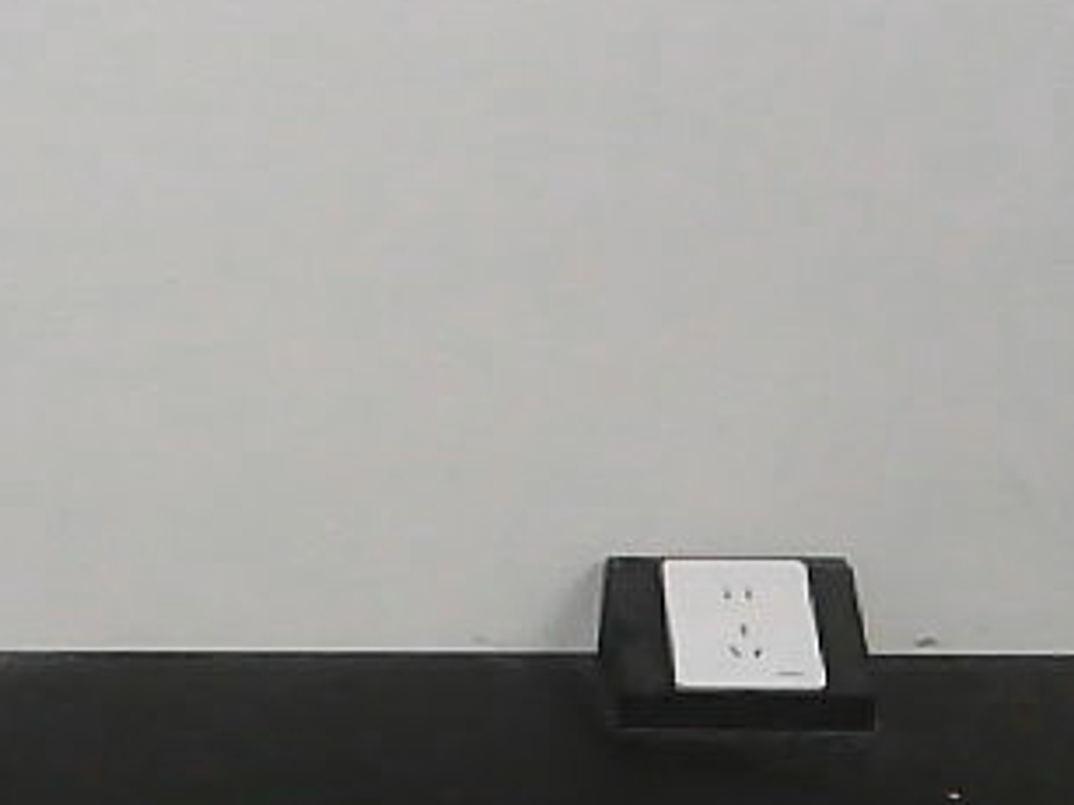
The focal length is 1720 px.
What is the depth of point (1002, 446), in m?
1.025
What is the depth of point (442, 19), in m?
0.919
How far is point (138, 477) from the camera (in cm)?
103.4
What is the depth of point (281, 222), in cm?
96.7
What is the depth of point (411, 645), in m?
1.077
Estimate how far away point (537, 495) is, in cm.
103.4
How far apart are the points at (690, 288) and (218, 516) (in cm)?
30.9
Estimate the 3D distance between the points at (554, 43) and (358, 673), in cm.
38.3
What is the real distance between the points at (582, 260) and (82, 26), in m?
0.303
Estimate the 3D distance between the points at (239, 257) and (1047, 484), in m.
0.504
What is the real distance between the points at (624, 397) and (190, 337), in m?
0.255
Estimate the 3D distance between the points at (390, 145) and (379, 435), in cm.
17.1
